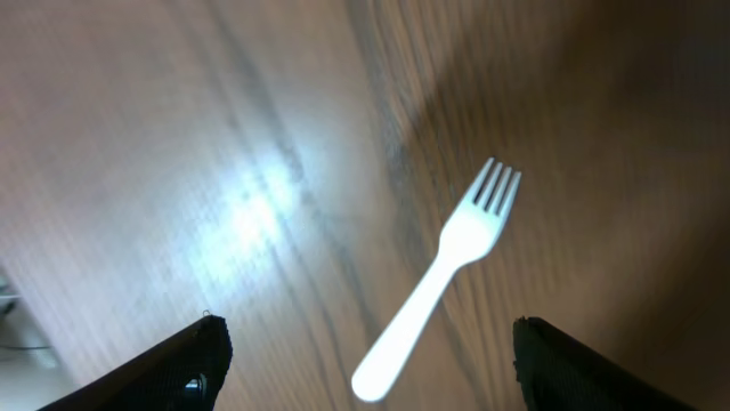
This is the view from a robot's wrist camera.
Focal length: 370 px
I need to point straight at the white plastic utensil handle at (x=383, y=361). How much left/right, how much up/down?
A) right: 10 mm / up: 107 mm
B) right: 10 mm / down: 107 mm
B

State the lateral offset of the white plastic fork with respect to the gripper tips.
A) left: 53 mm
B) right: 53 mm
B

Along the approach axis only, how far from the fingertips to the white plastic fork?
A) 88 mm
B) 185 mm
A

